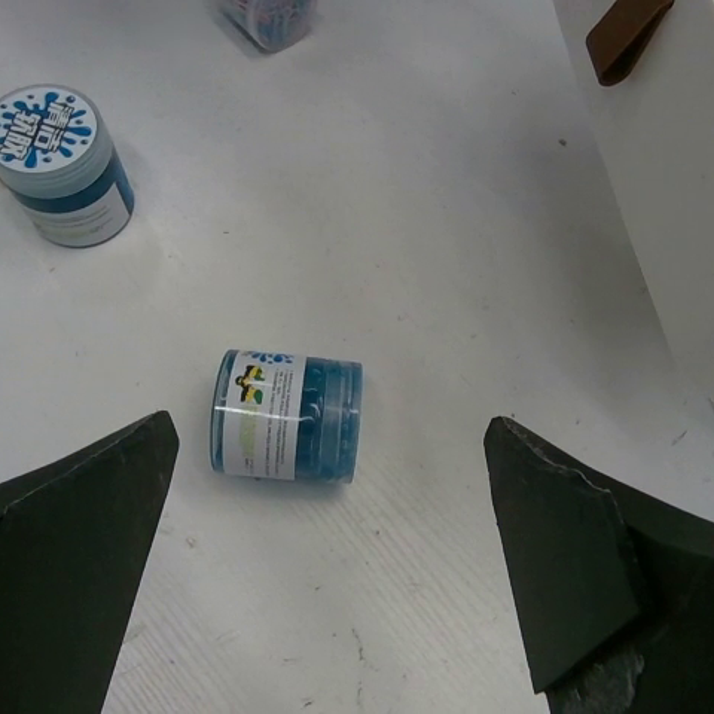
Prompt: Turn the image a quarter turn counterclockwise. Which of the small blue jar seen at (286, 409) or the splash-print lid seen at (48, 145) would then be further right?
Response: The small blue jar.

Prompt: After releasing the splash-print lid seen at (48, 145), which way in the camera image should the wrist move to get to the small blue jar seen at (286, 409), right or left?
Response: Right.

